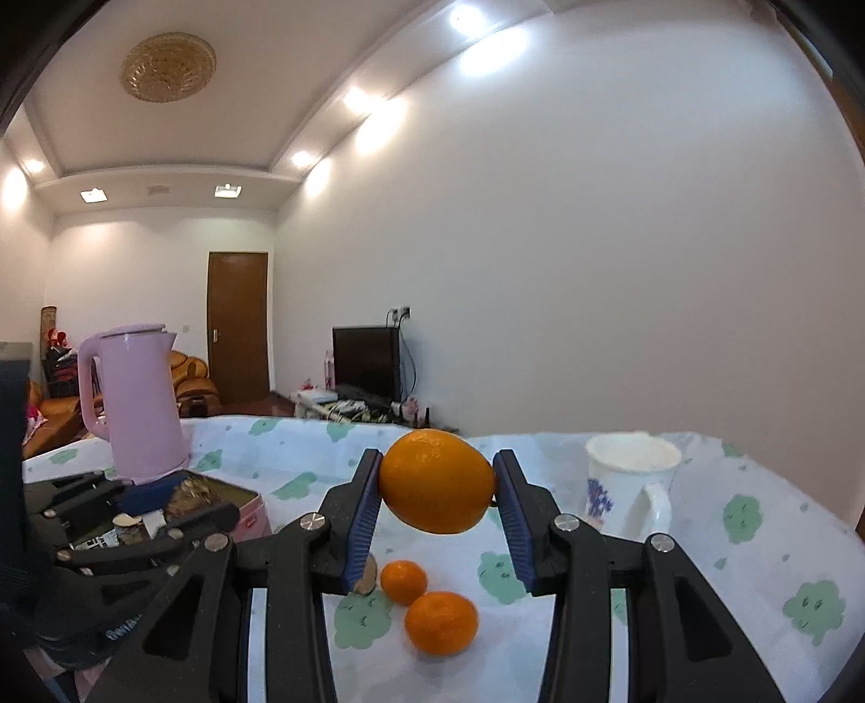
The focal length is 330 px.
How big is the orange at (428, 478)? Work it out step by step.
Actual size ~ 3.8 cm
Endpoints: (385, 454), (486, 510)
Apparent size = sqrt((486 - 385)**2 + (510 - 454)**2) = 115 px
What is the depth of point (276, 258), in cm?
380.6
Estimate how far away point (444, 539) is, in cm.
29.6
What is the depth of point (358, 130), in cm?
226.9
